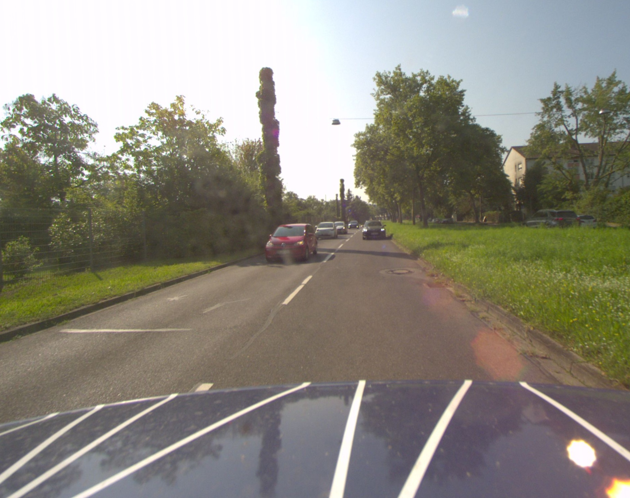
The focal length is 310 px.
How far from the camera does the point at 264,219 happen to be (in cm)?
1995

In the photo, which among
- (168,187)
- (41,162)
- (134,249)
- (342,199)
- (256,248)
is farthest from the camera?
(342,199)

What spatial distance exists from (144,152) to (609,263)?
20.2m

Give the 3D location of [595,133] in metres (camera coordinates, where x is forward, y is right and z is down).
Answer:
(32.98, 34.89, -14.23)

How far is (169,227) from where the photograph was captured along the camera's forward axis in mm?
15021

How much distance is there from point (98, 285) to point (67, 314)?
3350 mm

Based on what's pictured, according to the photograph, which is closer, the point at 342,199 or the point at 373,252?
the point at 373,252

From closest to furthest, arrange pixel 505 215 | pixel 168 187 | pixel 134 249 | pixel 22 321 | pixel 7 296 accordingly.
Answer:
pixel 22 321 < pixel 7 296 < pixel 134 249 < pixel 168 187 < pixel 505 215

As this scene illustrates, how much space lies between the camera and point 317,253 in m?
15.2

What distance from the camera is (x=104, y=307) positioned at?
7.12 m

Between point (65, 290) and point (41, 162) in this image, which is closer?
point (65, 290)

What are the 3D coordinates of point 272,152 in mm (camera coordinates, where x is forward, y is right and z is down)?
(20218, -2530, -6208)

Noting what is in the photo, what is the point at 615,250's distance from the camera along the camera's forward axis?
7521mm

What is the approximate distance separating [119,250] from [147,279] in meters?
5.87

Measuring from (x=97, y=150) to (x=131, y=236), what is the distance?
534 inches

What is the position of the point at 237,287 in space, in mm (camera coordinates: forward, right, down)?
(8703, -1904, 977)

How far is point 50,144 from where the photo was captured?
22366 mm

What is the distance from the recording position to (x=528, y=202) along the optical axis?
52.3 meters

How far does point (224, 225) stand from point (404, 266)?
9570mm

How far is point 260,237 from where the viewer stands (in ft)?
63.5

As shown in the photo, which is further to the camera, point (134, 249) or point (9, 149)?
point (9, 149)

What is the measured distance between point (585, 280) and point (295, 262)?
956 cm

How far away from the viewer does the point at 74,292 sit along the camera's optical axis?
29.2 feet
